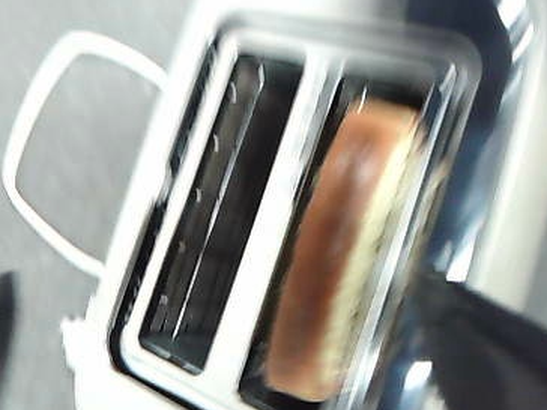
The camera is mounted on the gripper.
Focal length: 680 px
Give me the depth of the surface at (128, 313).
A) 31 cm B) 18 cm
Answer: A)
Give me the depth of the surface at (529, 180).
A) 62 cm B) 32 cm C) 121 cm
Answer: B)
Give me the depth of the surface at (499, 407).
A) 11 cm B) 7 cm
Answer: A)
